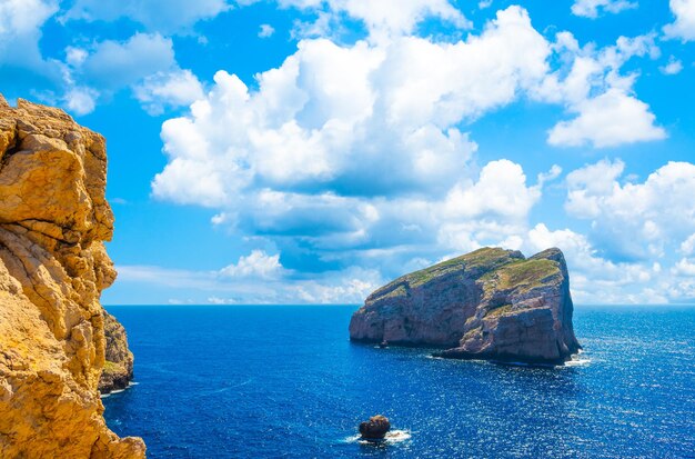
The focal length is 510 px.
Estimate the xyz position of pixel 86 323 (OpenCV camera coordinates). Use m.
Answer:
(-15.34, 5.54, 29.77)

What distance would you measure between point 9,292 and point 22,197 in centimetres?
535

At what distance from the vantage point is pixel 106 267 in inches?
1422

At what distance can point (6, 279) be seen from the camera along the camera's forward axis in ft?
84.3

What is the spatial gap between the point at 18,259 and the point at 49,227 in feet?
8.04

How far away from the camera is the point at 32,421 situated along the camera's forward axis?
23.8 meters

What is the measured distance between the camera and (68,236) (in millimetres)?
29891

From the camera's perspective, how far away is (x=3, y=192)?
27.1 m

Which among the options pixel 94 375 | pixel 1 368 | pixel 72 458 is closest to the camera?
pixel 1 368

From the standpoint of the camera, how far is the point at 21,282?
87.6ft

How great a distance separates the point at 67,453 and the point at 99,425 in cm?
192

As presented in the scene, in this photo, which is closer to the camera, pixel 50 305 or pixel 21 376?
pixel 21 376

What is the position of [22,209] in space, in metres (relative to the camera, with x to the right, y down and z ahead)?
(-17.84, -1.10, 27.88)

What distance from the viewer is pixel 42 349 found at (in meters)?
25.3

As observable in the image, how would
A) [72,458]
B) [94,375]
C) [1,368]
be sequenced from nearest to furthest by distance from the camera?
[1,368] → [72,458] → [94,375]

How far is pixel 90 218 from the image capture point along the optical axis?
3241cm

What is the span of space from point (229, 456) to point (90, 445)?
5743cm

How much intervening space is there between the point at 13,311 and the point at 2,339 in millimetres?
2306

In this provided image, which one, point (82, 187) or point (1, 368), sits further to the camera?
point (82, 187)

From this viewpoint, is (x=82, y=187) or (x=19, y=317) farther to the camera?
(x=82, y=187)

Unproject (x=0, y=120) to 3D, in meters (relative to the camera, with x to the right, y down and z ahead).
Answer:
(-18.88, -5.92, 27.61)

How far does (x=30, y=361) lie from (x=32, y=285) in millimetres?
4936

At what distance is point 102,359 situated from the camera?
3278 cm
